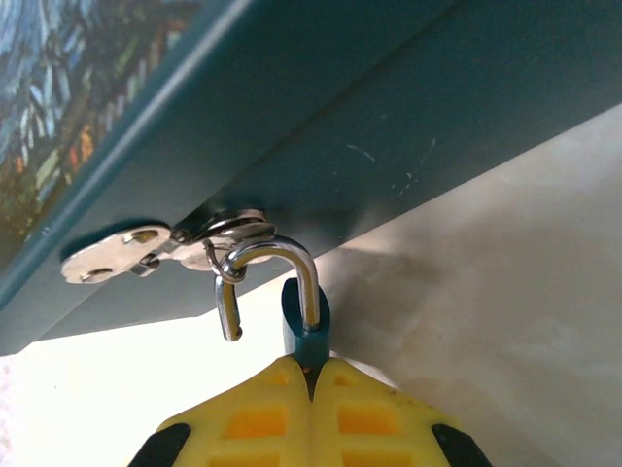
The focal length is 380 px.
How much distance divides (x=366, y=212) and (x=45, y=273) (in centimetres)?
6.5

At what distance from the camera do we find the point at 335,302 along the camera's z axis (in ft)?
0.365

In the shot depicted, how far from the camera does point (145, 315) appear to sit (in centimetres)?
12.1

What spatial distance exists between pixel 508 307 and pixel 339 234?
0.043m

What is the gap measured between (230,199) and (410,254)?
0.051m

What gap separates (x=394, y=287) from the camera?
0.100 meters

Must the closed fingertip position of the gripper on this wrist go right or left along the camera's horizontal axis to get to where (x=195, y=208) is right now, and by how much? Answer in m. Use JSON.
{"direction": "left", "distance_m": 0.021}

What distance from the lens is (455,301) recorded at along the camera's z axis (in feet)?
0.294

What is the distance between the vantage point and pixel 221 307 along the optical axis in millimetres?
83

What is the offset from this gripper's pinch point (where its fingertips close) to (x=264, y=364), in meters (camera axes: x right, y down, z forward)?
(-0.016, 0.007, 0.036)

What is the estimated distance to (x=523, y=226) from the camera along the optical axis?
8.1 cm

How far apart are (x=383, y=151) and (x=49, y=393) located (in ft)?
0.989

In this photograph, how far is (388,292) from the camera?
0.101 metres

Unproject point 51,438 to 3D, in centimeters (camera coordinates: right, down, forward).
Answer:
(-17.6, 13.6, 25.6)

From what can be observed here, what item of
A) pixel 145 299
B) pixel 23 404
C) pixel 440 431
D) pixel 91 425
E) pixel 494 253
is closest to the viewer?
pixel 440 431

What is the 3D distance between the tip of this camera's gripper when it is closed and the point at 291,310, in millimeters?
18

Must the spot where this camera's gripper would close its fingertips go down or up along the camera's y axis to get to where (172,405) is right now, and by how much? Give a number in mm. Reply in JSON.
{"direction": "down", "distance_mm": 37}

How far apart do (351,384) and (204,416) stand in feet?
0.096

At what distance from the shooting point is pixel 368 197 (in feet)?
0.272

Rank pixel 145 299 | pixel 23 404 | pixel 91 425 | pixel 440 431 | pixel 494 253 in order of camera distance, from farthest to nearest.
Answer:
pixel 23 404 > pixel 91 425 > pixel 145 299 > pixel 494 253 > pixel 440 431

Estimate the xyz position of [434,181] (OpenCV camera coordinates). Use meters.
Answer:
(0.027, -0.012, 0.084)

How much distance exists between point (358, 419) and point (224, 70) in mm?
64

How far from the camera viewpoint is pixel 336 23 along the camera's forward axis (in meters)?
0.037

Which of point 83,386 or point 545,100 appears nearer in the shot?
point 545,100

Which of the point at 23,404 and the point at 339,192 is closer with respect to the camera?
the point at 339,192

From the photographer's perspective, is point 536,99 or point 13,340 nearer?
point 536,99

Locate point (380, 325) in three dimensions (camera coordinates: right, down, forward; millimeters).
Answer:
(18, 23, 102)
